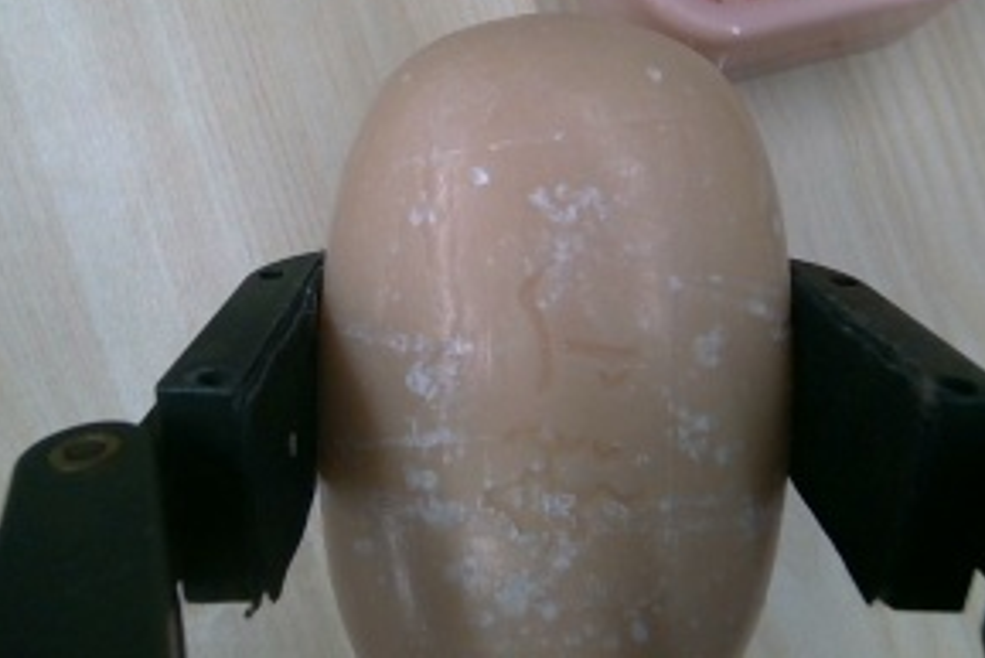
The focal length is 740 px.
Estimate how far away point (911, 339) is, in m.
0.074
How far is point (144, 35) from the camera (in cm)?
16.7
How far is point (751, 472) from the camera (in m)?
0.077
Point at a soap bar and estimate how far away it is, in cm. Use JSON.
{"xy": [557, 342], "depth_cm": 7.2}
